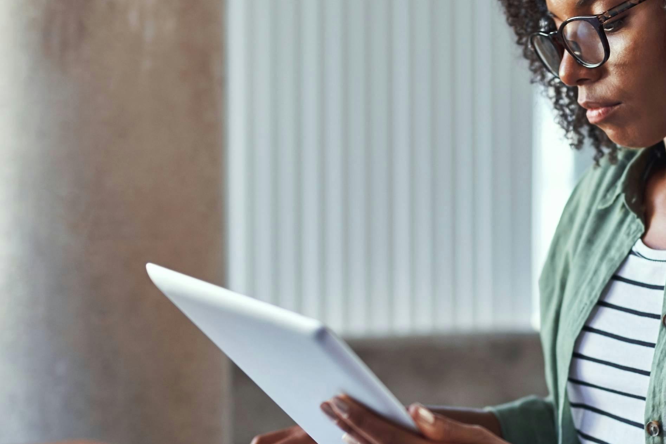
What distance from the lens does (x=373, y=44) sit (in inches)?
150

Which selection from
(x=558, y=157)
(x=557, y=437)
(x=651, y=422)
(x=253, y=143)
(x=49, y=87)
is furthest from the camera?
(x=558, y=157)

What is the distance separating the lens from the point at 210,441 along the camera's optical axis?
281 cm

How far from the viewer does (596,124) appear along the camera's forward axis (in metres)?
1.37

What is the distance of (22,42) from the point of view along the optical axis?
8.72 feet

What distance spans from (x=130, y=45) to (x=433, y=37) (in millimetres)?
1496

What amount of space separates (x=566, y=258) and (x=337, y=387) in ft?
2.91

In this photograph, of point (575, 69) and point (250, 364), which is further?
point (575, 69)

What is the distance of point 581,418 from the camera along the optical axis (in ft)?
4.76

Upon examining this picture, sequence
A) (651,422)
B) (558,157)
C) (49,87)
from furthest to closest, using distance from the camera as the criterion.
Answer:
1. (558,157)
2. (49,87)
3. (651,422)

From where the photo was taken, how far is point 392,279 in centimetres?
384

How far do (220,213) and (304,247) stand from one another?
2.94 ft

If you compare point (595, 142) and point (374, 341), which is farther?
point (374, 341)

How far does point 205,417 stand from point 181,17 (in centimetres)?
89

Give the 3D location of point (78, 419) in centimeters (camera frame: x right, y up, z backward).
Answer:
(-53, -42, -267)

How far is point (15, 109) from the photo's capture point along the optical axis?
2.67 meters

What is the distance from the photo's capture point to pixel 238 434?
11.6 ft

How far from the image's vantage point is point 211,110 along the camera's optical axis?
2763 mm

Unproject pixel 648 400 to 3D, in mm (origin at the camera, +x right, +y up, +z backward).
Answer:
(343, -195, -1297)

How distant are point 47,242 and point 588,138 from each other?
1338mm

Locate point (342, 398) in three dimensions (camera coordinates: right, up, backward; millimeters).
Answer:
(6, -113, -786)

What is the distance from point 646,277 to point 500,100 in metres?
2.70

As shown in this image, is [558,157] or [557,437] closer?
[557,437]
